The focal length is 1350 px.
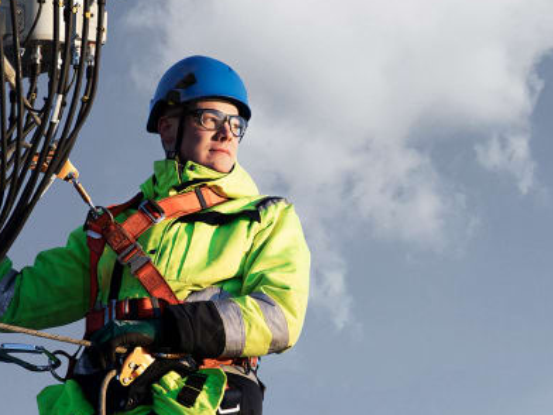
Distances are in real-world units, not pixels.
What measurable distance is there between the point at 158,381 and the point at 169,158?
113cm

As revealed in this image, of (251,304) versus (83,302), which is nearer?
(251,304)

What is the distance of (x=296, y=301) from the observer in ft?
17.0

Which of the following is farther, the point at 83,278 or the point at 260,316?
the point at 83,278

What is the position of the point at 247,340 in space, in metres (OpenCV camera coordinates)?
(-0.11, 0.49, 4.97)

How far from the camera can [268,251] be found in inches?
208

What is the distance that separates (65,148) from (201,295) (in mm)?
831

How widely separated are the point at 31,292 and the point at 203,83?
3.93 feet

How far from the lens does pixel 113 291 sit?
17.5 feet

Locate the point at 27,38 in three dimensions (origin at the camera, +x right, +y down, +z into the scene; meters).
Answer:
(-1.16, -0.79, 6.26)

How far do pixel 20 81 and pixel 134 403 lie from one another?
1.42 metres

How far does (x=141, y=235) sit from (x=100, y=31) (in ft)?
2.72

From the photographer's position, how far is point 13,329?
17.4 ft

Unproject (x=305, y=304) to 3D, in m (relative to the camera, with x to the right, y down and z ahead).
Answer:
(0.11, 0.38, 5.25)

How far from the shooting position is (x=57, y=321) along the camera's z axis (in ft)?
19.5

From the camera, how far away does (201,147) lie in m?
5.61

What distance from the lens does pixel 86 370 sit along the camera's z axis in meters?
5.24

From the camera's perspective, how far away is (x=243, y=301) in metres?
5.02

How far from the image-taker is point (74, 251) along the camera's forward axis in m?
5.92

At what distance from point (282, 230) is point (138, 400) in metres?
0.90
